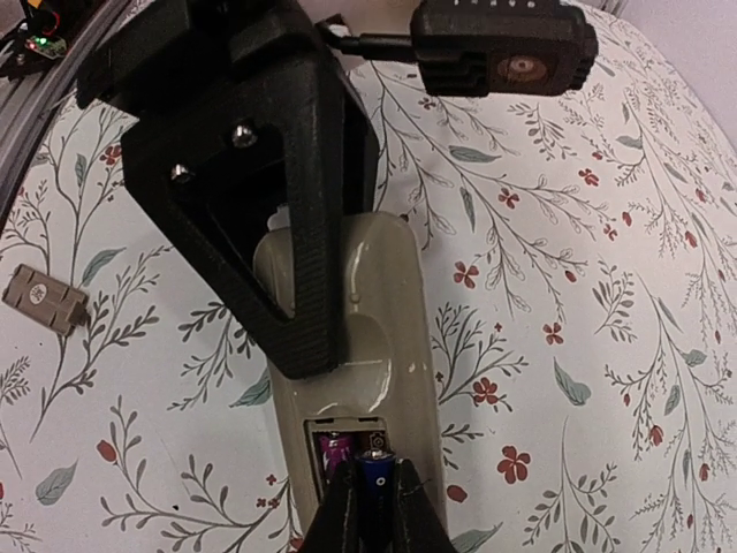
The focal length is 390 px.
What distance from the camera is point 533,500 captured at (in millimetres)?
143

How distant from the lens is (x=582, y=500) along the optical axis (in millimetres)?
144

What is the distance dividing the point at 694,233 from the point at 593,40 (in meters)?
0.254

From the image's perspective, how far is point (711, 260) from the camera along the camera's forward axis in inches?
9.05

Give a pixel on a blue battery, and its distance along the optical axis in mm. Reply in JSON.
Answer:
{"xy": [374, 470], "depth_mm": 87}

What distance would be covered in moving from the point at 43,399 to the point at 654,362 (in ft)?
1.048

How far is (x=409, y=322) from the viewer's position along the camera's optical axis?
102 millimetres

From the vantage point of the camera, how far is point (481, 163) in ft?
0.748

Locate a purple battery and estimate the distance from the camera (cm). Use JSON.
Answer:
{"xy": [334, 452], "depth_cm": 10.1}

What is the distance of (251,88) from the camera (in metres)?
0.086

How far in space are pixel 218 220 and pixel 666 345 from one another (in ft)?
0.804

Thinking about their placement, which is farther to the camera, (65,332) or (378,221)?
(65,332)

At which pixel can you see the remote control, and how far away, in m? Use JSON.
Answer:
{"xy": [374, 311], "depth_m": 0.100}

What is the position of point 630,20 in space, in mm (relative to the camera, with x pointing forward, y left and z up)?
(470, -445, 433)

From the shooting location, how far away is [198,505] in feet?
0.414

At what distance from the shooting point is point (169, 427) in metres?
0.138

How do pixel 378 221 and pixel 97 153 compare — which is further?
pixel 97 153

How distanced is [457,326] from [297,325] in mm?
100

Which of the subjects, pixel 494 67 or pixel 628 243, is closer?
pixel 494 67

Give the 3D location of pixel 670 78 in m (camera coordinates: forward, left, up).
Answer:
(0.383, -0.413, 0.268)
